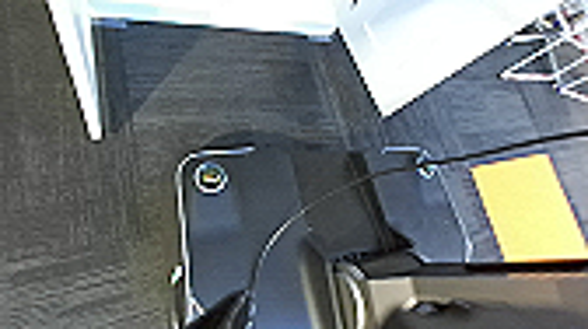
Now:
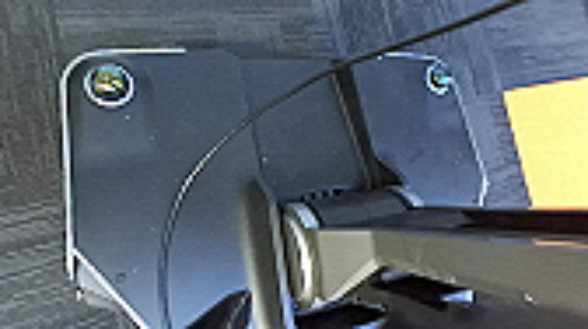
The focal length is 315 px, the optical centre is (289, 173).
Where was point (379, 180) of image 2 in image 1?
[394, 244]
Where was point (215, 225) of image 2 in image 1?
[284, 280]
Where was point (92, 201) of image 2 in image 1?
[201, 263]
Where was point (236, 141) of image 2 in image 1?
[293, 216]
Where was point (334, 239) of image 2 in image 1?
[382, 285]
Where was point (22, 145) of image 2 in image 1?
[102, 217]
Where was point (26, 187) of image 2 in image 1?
[102, 253]
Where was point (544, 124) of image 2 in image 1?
[506, 194]
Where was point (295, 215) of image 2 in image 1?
[348, 271]
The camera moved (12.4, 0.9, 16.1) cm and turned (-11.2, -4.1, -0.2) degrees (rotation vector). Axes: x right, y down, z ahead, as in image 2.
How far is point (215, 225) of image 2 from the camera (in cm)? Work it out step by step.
Same point in image 1: (284, 280)
Lens distortion: small
Corrected for the turn = (284, 280) rotated by (11.2, 4.1, 0.2) degrees = (306, 215)
Disparity in x = 306 − 215 = 91 px
Pixels from centre = 306 − 289 = 17 px
Depth = (focal length × move right − pixels from centre × move ahead) ÷ disparity = (315 × 12.4 − 17 × 16.1) ÷ 91 = (3906 − 273.7) ÷ 91 = 3632.3 ÷ 91 = 39.9 cm
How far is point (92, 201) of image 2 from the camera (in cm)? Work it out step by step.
Same point in image 1: (201, 263)
Lens distortion: small
Corrected for the turn = (201, 263) rotated by (11.2, 4.1, 0.2) degrees = (227, 198)
Disparity in x = 227 − 92 = 135 px
Pixels from centre = 227 − 289 = -62 px
Depth = (focal length × move right − pixels from centre × move ahead) ÷ disparity = (315 × 12.4 − (-62) × 16.1) ÷ 135 = (3906 − (-998.2)) ÷ 135 = 4904.2 ÷ 135 = 36.3 cm
